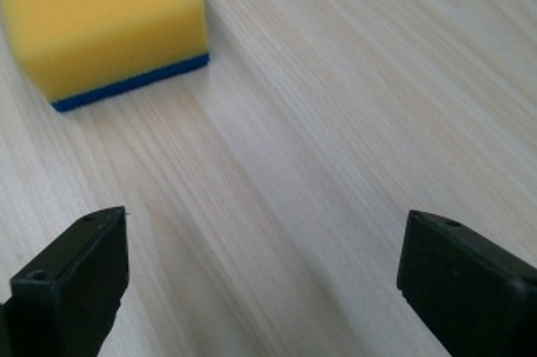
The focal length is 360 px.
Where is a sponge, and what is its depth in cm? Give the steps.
Pixel: (104, 39)
Opposite edges: (14, 55), (207, 55)
Size in the image = 207 - 14 = 193 px
True size ≈ 7.1 cm
Depth = focal length · true size / size in the image = 360 · 7.1 / 193 = 13.2 cm
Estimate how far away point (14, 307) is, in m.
0.063
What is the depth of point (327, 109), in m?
0.152
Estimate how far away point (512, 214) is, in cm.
13.6
